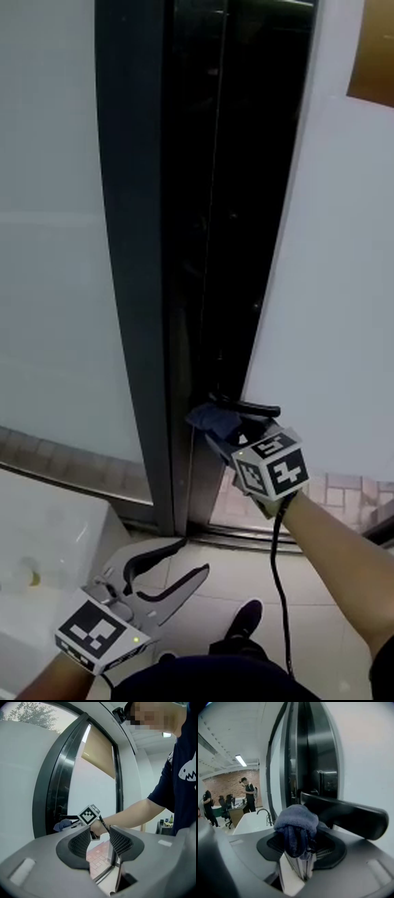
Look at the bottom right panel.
Operator: From the camera's point of view, which is nearer: pixel (289, 772) or the blue cloth seen at (296, 821)?
Robot: the blue cloth seen at (296, 821)
Operator: Find the distance between pixel (285, 780) and the camera.
Robot: 6.5 inches
Operator: Which would the camera see as farther away: pixel (263, 766) or pixel (336, 790)?
Robot: pixel (263, 766)
Operator: If I'm looking through this camera, how far away is pixel (334, 768)?
Robot: 3.2 inches
Operator: Along the viewing direction, how far away is pixel (325, 774)?
Robot: 3.9 inches
Operator: Tell me how far into the scene pixel (269, 754) sits, measured from the camera.
Robot: 53.6 inches
Operator: What is the true 3D distance from the blue cloth seen at (296, 821) to pixel (263, 766)?
Robot: 116.4 inches
